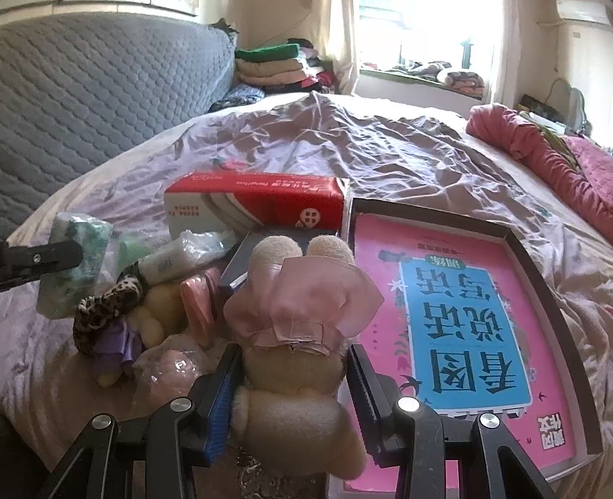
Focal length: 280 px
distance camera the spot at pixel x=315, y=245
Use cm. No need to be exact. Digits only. 12
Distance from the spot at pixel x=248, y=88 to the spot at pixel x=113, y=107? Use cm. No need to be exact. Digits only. 102
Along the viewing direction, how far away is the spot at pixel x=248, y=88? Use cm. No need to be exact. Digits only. 146
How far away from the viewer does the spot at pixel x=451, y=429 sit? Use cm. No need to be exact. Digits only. 6
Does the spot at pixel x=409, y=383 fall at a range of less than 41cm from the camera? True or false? True.
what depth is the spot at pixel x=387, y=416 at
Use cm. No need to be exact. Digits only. 7
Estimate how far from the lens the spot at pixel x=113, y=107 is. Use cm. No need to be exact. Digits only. 62
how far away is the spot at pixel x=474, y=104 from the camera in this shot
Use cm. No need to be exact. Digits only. 234
